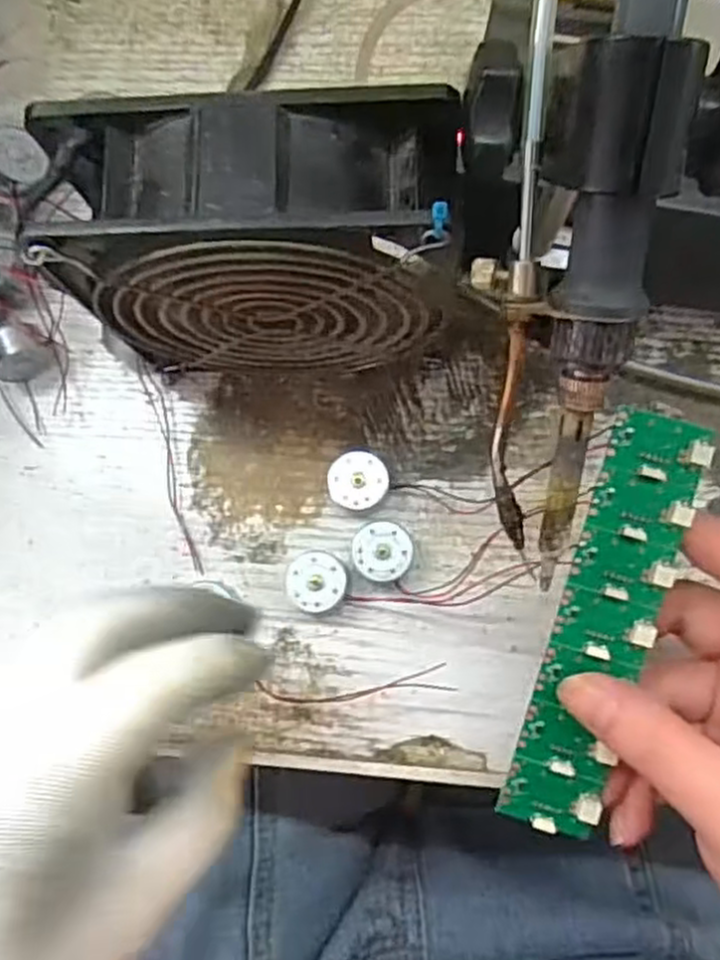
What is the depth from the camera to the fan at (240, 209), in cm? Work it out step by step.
Edge pixels: (19, 237), (456, 237)
Real size across the line of sight ~ 14.9 cm
Apparent size = 456 - 19 = 437 px
Focal length ~ 750 px
Depth = focal length * real size / apparent size = 750 * 14.9 / 437 = 25.6 cm
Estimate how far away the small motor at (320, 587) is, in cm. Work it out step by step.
Edge pixels: (316, 550), (316, 615)
Real size across the line of sight ~ 2.5 cm
Apparent size = 615 - 550 = 65 px
Depth = focal length * real size / apparent size = 750 * 2.5 / 65 = 28.8 cm
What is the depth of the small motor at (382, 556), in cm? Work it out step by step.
Edge pixels: (382, 520), (382, 584)
Real size across the line of sight ~ 2.5 cm
Apparent size = 584 - 520 = 64 px
Depth = focal length * real size / apparent size = 750 * 2.5 / 64 = 29.3 cm
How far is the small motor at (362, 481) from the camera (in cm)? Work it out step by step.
Edge pixels: (326, 481), (390, 481)
Real size across the line of sight ~ 2.5 cm
Apparent size = 390 - 326 = 64 px
Depth = focal length * real size / apparent size = 750 * 2.5 / 64 = 29.3 cm
